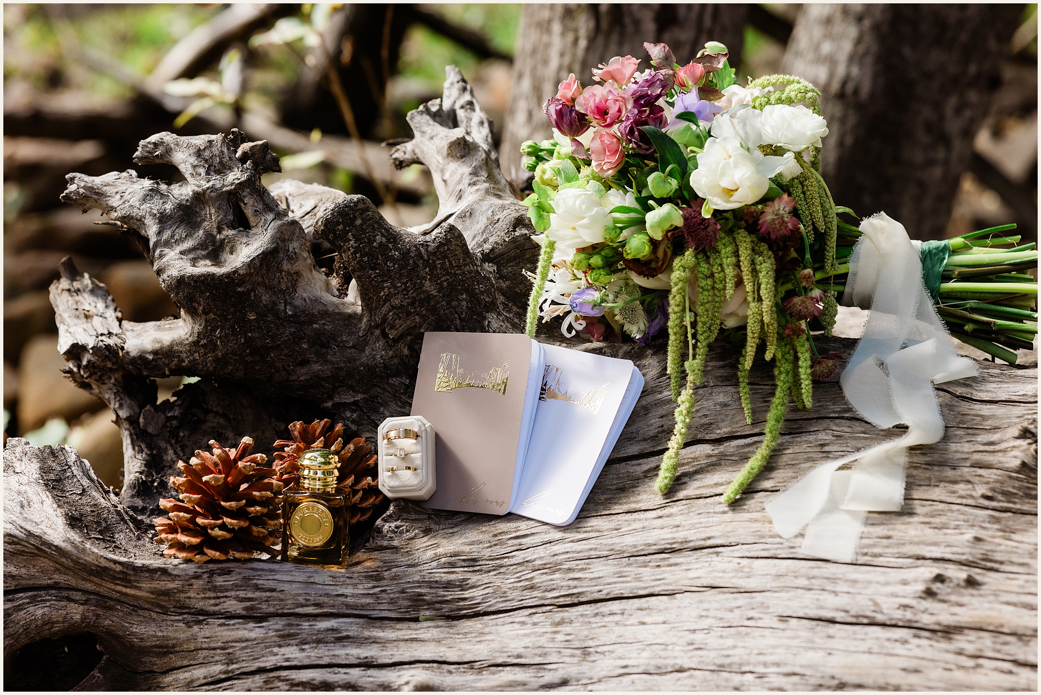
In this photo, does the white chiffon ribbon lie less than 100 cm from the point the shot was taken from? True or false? True.
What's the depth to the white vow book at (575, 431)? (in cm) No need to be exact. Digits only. 68
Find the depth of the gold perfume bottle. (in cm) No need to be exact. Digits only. 64
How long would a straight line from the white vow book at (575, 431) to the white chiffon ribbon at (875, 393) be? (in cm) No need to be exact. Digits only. 23
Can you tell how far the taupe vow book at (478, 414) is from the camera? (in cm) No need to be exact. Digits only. 69
